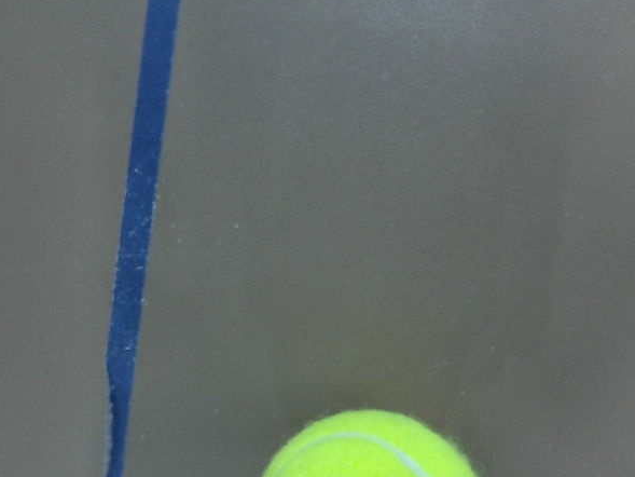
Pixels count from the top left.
What's the distance between the point at (284,338) and the point at (79,42)?
[1] 5.7 centimetres
[2] 1.4 centimetres
[3] 11.6 centimetres
[4] 2.8 centimetres
=> [3]
dist the point at (320,202) to the point at (351,182)?
[1] 2.3 centimetres
[2] 1.2 centimetres
=> [2]
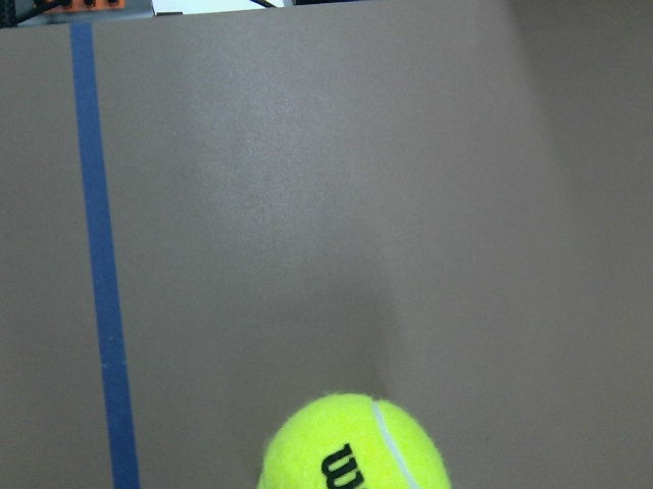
What's the distance between the point at (505,189) and the point at (647,127)?
[1] 53.2 centimetres
[2] 9.8 centimetres
[3] 17.2 centimetres
[4] 30.2 centimetres
=> [2]
dist the point at (79,335) to the point at (410,282)?
[1] 14.3 centimetres
[2] 8.5 centimetres
[3] 5.0 centimetres
[4] 3.0 centimetres
=> [1]
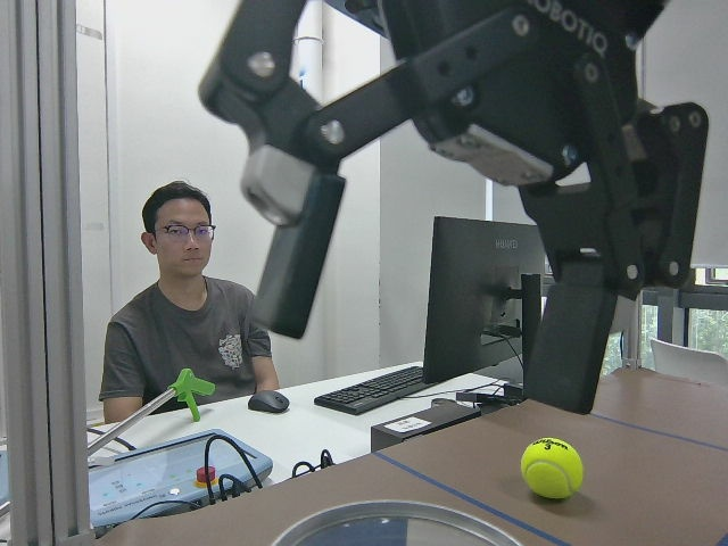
What's the distance between the point at (146,340) and the point at (642,469)?
[1] 208.1 centimetres
[2] 68.0 centimetres
[3] 364.0 centimetres
[4] 119.0 centimetres
=> [4]
dist the point at (647,251) to the point at (637,204)?
=> 1.7 centimetres
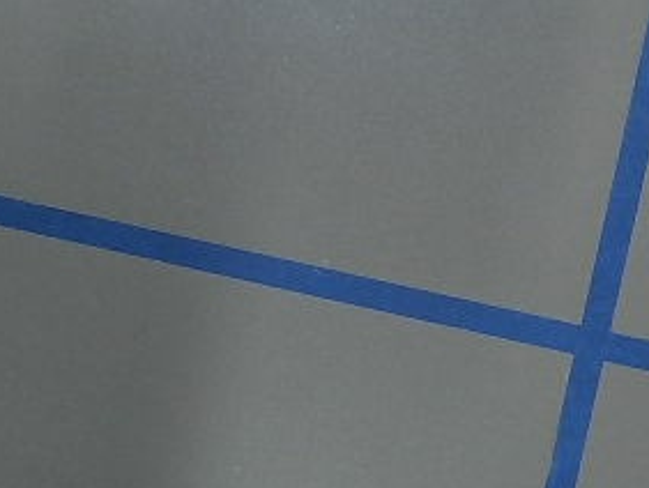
What's the distance between the point at (318,330) and the point at (606,424)?
[1] 36.0 centimetres
[2] 23.7 centimetres
[3] 15.6 centimetres
[4] 10.2 centimetres
=> [4]
dist the point at (164,355) to the point at (240,162)?
[1] 7.1 centimetres
[2] 13.5 centimetres
=> [1]
